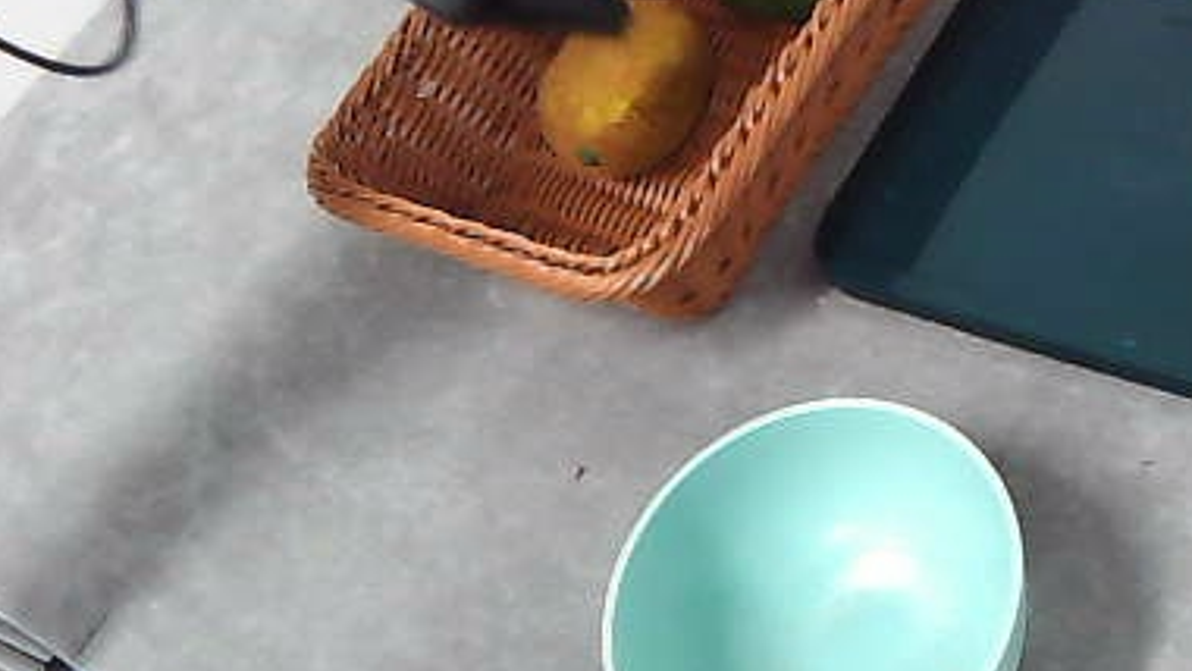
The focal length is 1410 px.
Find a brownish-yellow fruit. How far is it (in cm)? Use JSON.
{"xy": [619, 92], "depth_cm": 51.5}
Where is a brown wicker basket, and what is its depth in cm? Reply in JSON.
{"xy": [431, 155], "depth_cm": 56.8}
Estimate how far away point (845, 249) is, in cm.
49.7
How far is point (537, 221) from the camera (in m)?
0.560
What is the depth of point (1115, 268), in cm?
45.1
